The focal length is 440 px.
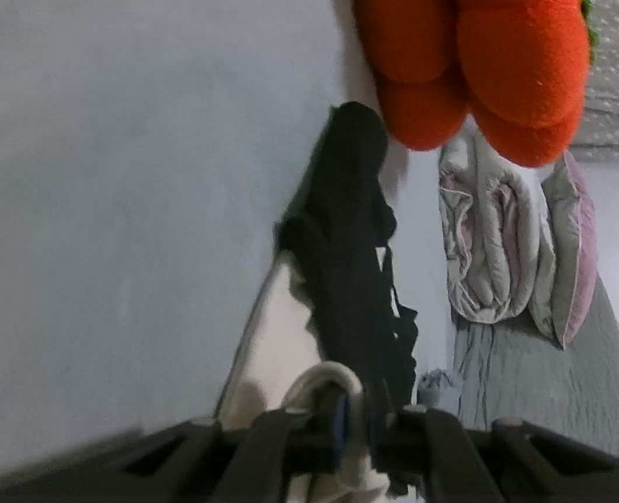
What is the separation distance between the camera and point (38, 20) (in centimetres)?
7.9

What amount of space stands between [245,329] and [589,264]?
3.931 ft

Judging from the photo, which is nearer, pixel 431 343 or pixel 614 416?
pixel 431 343

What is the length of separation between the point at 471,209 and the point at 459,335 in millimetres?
407

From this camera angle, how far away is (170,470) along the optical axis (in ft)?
0.24

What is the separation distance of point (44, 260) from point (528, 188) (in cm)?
111.4

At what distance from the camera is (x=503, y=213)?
3.476 ft

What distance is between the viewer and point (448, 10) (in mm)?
341

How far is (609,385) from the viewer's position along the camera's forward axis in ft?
3.59

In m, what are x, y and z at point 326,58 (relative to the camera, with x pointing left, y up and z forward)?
(-0.009, 0.132, 0.278)

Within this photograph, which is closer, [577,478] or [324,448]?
[577,478]

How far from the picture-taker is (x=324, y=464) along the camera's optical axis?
0.317 ft

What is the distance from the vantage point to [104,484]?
64 mm

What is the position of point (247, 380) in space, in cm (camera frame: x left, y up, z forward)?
(2.5, -5.0, 16.6)

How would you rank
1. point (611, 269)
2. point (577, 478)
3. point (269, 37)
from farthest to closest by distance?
point (611, 269) > point (269, 37) > point (577, 478)

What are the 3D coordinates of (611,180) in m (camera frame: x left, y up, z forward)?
(-1.731, 0.452, 2.081)

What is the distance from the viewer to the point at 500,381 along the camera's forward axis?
1153 mm

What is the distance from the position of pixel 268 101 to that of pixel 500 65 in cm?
22.1

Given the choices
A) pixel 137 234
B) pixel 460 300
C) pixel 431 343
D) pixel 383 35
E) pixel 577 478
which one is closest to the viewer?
pixel 577 478

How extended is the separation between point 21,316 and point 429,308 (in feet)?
2.56

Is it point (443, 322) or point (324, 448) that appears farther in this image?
point (443, 322)

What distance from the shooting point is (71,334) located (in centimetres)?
9.4

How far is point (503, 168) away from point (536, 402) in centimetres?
67.5
